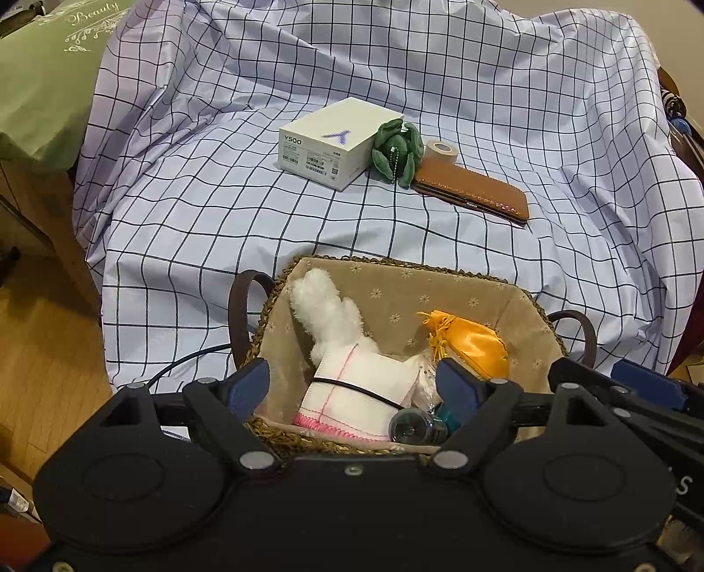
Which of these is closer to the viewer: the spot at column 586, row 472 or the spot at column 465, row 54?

The spot at column 586, row 472

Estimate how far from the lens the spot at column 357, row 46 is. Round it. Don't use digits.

Nineteen inches

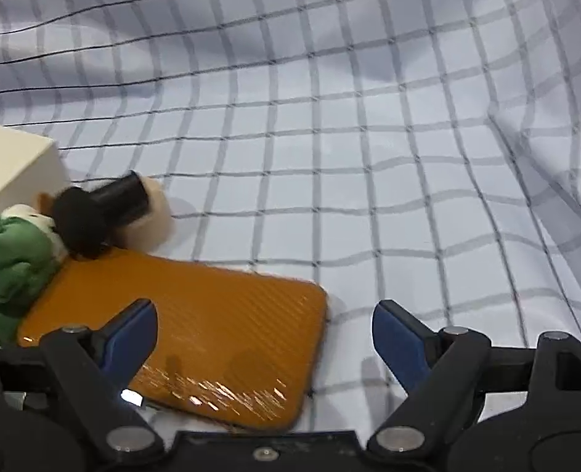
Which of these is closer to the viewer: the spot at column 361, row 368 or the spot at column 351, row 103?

The spot at column 361, row 368

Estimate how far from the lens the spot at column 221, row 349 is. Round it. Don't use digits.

Eight inches

